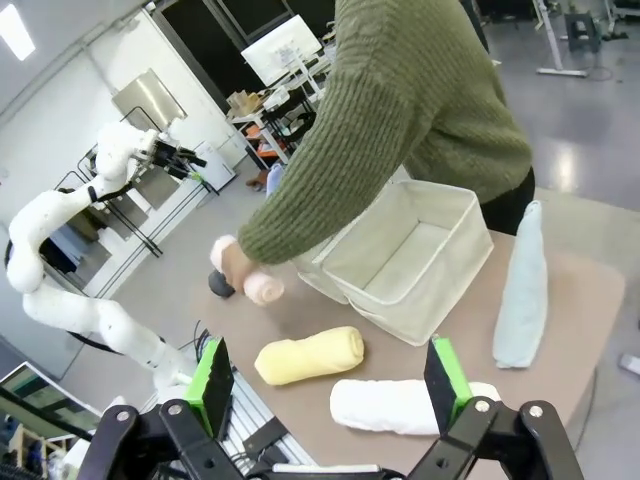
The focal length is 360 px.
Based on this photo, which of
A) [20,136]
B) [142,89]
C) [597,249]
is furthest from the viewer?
[142,89]

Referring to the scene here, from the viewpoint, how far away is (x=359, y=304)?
2.284 feet

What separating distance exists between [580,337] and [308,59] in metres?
3.631

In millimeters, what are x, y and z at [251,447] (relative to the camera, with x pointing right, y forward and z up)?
(-178, 831, -513)

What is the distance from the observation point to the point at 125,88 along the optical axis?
141.59 inches

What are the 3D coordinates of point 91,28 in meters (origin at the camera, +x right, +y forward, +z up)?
(-2.656, 3.047, 2.553)

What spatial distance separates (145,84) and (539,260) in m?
4.530

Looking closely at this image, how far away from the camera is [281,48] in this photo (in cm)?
321.1

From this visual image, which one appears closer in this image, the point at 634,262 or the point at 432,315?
the point at 432,315

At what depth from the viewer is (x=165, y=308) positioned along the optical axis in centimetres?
310.1

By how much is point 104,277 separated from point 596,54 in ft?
19.203

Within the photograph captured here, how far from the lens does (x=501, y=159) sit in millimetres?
669

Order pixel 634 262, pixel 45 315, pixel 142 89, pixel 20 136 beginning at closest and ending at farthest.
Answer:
1. pixel 45 315
2. pixel 634 262
3. pixel 20 136
4. pixel 142 89

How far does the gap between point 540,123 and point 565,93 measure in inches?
19.72

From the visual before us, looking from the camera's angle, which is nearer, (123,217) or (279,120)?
(279,120)

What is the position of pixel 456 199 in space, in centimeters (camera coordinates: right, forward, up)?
(27.4, 69.3, 9.9)

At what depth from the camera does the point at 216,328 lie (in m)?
1.028

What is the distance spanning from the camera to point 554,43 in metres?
2.307

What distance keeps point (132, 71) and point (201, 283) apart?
12.268 feet

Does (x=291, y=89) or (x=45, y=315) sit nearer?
(x=45, y=315)

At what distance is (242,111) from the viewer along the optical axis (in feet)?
11.061

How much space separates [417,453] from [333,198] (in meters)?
0.434

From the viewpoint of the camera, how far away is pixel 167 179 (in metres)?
4.155
